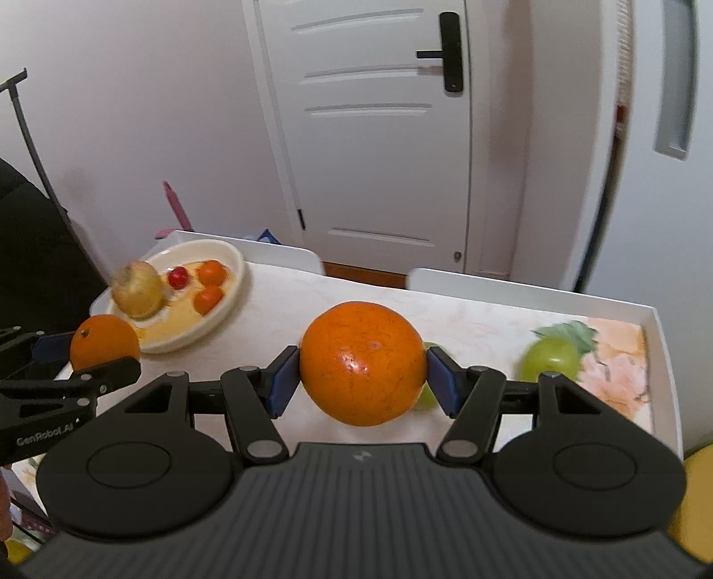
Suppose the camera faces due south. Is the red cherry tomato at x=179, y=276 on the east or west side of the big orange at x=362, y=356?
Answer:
east
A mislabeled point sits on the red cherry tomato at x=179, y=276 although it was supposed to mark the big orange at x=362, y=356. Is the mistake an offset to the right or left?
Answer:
left
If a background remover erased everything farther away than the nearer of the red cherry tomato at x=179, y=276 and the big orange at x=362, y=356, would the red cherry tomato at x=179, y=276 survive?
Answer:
no
